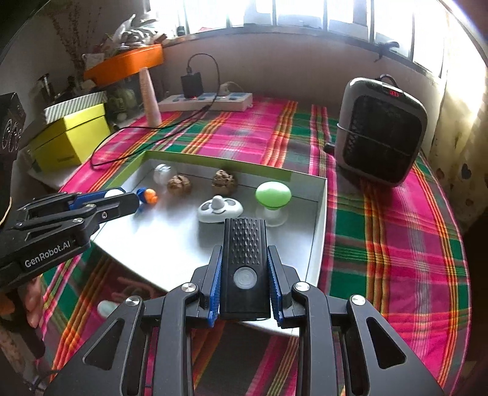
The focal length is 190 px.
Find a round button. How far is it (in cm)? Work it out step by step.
Location: (244, 277)
Edge pixels: (233, 278), (257, 278)
Apparent size = 257 - 233 = 24 px
Actual size ≈ 1.3 cm
Depth = focal length · actual size / apparent size = 190 · 1.3 / 24 = 10.3 cm
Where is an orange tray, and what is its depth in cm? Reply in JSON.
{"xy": [124, 65], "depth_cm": 32.6}
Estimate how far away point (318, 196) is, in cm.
19.1
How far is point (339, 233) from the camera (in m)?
0.172
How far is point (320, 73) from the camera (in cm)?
38.5
